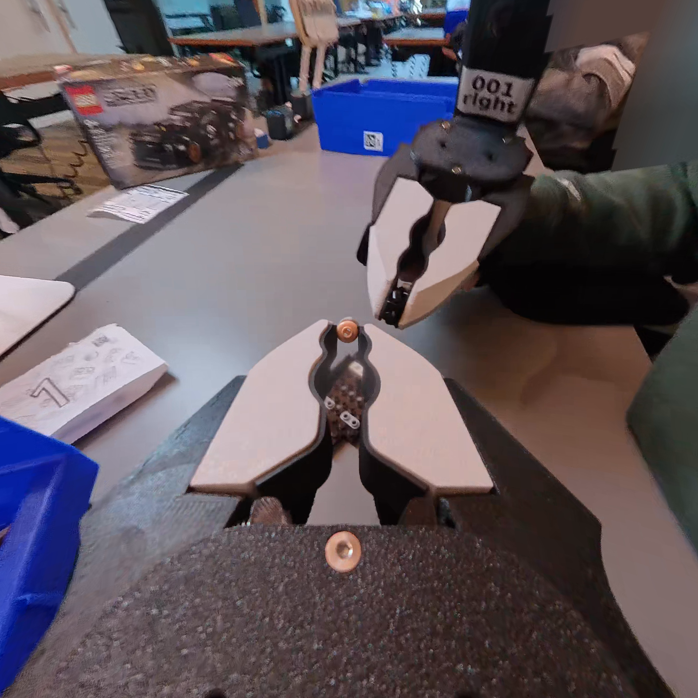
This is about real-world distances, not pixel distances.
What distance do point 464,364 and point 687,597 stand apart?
169 mm

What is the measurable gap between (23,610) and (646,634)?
0.275m

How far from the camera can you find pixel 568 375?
24.1 cm

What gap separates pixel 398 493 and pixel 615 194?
0.330m

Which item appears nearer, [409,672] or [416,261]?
[409,672]

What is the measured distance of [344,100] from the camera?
56.7 cm

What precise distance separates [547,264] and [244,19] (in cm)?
489.3

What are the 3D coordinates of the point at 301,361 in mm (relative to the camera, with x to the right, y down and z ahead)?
(-16, 4, 100)

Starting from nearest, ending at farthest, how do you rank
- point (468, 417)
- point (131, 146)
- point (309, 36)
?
point (468, 417), point (131, 146), point (309, 36)

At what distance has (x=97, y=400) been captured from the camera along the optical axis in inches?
8.36

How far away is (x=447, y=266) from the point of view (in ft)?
0.526

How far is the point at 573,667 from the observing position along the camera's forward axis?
0.038 metres

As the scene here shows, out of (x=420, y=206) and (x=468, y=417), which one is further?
(x=420, y=206)

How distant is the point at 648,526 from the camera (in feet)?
0.560

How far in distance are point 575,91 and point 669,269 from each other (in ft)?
2.418

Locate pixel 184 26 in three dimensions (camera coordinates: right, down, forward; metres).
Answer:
(-2.463, -4.827, 4.400)

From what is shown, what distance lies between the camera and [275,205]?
46.0 centimetres

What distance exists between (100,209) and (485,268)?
1.766 ft

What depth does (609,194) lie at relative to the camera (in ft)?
0.830

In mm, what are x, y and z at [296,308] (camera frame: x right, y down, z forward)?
(-53, -42, 300)

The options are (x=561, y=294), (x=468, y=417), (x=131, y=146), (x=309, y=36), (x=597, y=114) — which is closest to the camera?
(x=468, y=417)

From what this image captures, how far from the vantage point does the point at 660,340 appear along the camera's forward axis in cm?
27.8

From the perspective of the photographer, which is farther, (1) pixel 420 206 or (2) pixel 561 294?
(2) pixel 561 294
